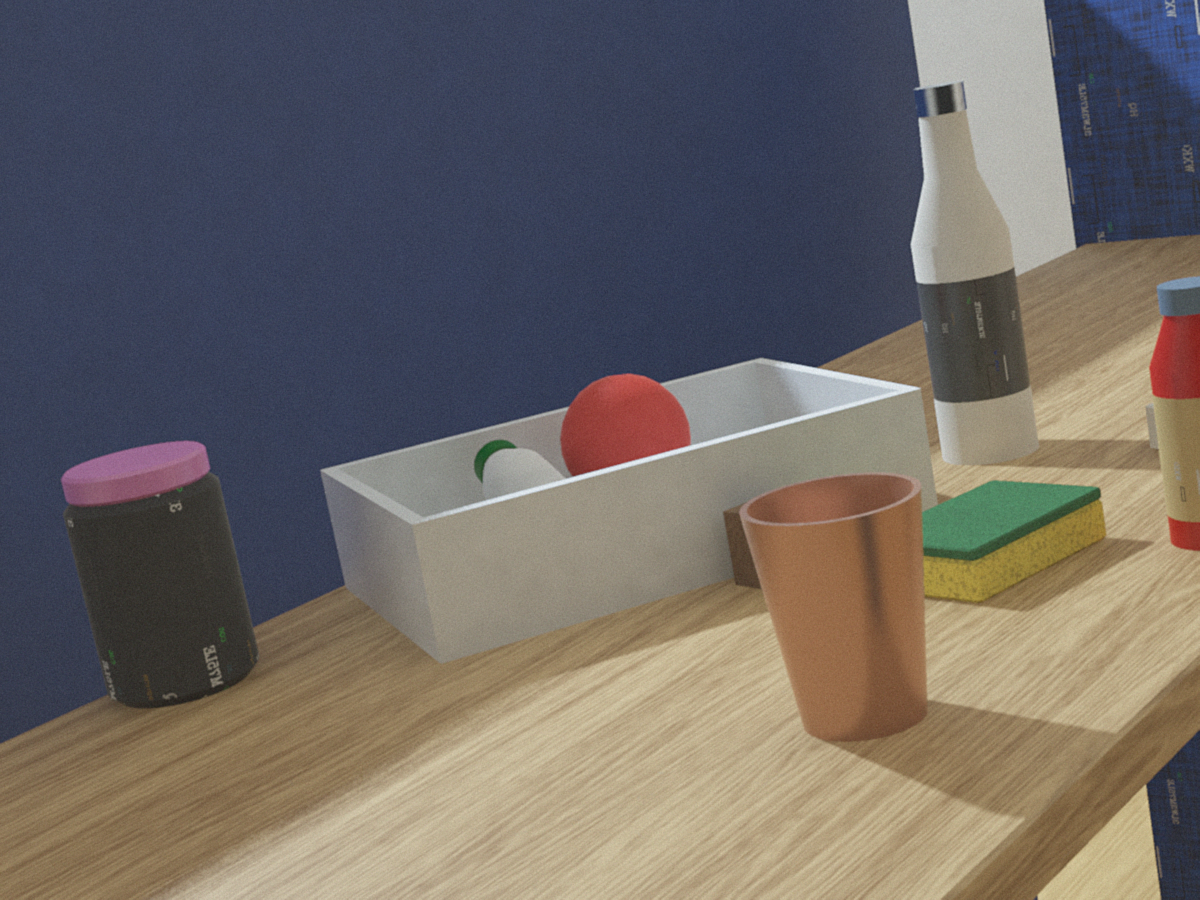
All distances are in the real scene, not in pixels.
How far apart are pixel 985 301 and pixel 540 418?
281 millimetres

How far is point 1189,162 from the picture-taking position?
1897 millimetres

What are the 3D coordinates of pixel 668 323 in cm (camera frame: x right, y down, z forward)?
(6.2, -11.4, 172.1)

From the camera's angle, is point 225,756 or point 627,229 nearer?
point 225,756

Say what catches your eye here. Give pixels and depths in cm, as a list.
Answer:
- cup [846, 599]: 75.7 cm
- jar [159, 575]: 97.6 cm

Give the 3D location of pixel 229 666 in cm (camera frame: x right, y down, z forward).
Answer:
(-19.4, 11.3, 100.0)

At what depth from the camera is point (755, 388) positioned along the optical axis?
1242mm

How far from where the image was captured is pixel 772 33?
1.855 m

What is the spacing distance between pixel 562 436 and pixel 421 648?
173mm

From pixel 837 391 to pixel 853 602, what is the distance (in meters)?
0.397

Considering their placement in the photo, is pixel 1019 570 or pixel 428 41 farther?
pixel 428 41

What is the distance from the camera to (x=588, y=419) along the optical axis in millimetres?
1105

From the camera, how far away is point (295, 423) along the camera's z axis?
4.516ft

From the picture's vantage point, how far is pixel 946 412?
118.4 cm

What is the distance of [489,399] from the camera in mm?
1536

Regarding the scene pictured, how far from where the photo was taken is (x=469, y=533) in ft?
3.211

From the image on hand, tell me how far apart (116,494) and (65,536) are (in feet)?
0.904

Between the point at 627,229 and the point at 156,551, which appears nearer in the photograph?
the point at 156,551
